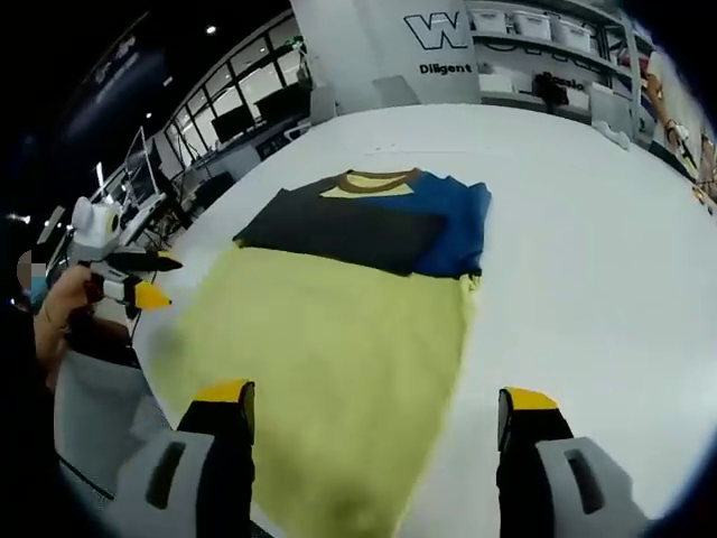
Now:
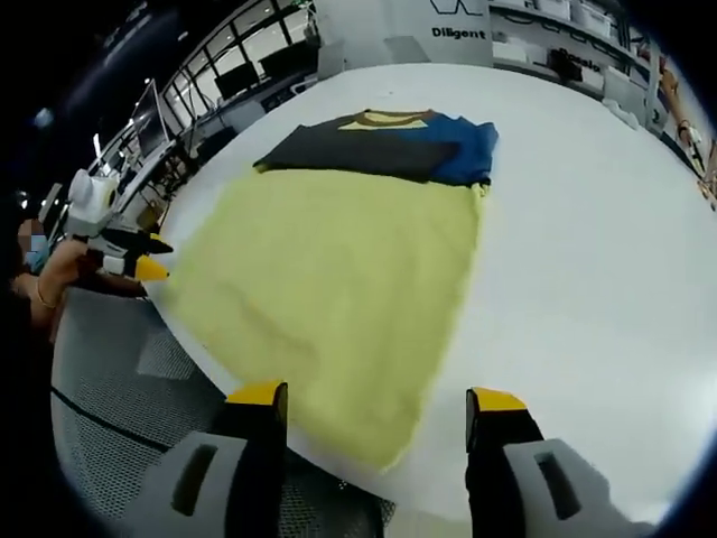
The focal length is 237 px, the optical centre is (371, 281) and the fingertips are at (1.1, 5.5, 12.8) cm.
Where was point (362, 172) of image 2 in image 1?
[341, 259]
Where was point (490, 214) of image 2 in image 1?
[479, 314]
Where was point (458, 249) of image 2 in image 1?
[441, 371]
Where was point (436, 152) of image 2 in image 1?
[420, 233]
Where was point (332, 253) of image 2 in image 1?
[305, 367]
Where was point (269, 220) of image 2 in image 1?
[245, 314]
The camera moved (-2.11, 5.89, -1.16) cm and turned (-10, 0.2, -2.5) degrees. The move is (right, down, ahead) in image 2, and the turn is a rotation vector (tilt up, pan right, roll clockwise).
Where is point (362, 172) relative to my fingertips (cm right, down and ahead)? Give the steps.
Same point in image 1: (341, 259)
Lens distortion: too large to triangulate
Depth by eye ~ 25.1 cm
Right of the camera ~ -1.0 cm
Down from the camera ~ -12.5 cm
From the fingertips = (right, down, depth) - fingertips = (-1.0, -12.5, 25.1) - (1.1, 5.5, 12.8) = (-2.1, -18.0, 12.3) cm
Between the fingers? no
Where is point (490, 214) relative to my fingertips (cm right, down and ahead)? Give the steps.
Same point in image 1: (479, 314)
Lens distortion: too large to triangulate
Depth by eye ~ 18.3 cm
Right of the camera ~ 10.4 cm
Down from the camera ~ -5.8 cm
From the fingertips = (right, down, depth) - fingertips = (10.4, -5.8, 18.3) - (1.1, 5.5, 12.8) = (9.3, -11.3, 5.5) cm
Between the fingers? no
